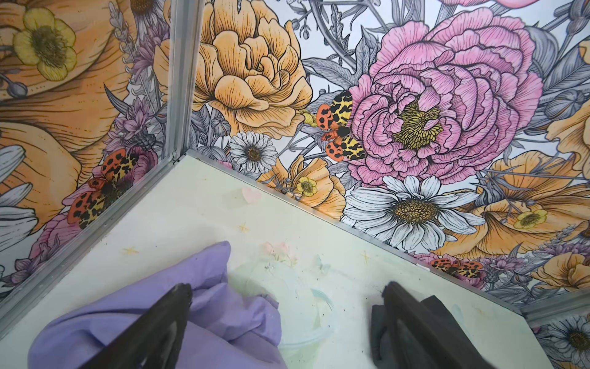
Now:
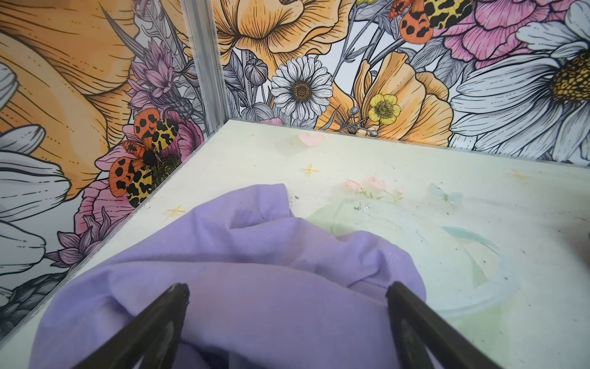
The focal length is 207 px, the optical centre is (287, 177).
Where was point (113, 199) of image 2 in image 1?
[67, 226]
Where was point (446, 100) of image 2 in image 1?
[343, 195]
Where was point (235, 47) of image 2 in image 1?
[208, 103]
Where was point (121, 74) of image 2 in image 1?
[104, 129]
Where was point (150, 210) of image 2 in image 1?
[107, 247]
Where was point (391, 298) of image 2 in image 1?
on the gripper
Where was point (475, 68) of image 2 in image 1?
[361, 185]
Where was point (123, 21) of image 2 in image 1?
[118, 90]
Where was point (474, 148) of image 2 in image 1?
[353, 226]
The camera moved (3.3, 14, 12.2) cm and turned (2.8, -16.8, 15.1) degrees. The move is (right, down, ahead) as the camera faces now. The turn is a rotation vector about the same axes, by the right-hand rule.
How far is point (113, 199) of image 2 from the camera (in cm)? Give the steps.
Match in image 1: (67, 226)
Lens distortion: small
Corrected for the turn = (67, 226) rotated by (-2.8, 16.8, -15.1) degrees = (181, 264)
Parallax in x = 181 - 113 = 68 px
Pixels from centre = 181 - 287 = -106 px
Depth = (focal length * move right - pixels from centre * move ahead) / parallax = (207 * 3.3 - (-106) * 12.2) / 68 = (683.1 - (-1293.2)) / 68 = 1976.3 / 68 = 29.1 cm
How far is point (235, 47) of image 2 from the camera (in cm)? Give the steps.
Match in image 1: (208, 103)
Lens distortion: small, but non-square pixels can throw off triangulation
Estimated depth: about 41.5 cm
